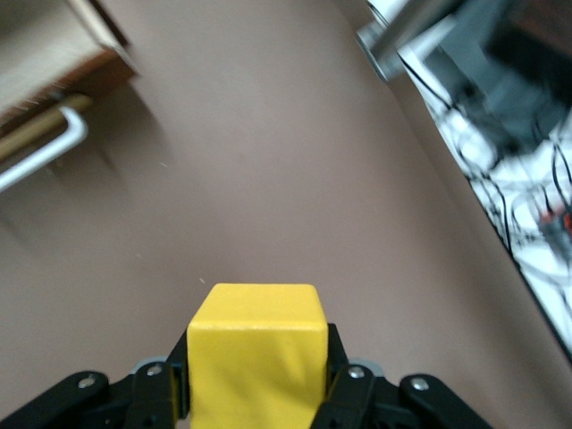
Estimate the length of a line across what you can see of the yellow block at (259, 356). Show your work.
Real span ~ 5.1 cm
Edges: (189, 356), (326, 356)
Span in pixels = 326 - 189 = 137 px
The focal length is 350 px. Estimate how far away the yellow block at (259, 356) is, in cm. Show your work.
Depth = focal length * real span / span in pixels = 350 * 5.1 / 137 = 13.0 cm
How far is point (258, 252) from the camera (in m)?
0.551
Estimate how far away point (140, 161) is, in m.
0.525
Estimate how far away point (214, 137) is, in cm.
53.8
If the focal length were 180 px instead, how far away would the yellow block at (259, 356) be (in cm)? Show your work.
Depth = focal length * real span / span in pixels = 180 * 5.1 / 137 = 6.7 cm
